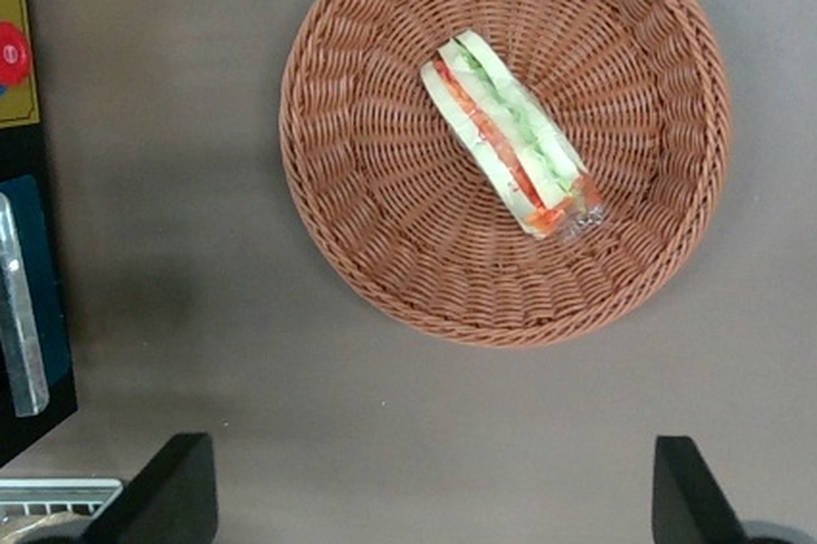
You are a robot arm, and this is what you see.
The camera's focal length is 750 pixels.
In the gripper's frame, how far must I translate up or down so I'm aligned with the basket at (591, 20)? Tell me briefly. Move 12.1 cm up.
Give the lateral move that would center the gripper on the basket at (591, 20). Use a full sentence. The side offset from the fingertips to the basket at (591, 20) works out to 7.9 cm to the right.
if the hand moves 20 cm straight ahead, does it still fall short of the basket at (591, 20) yes
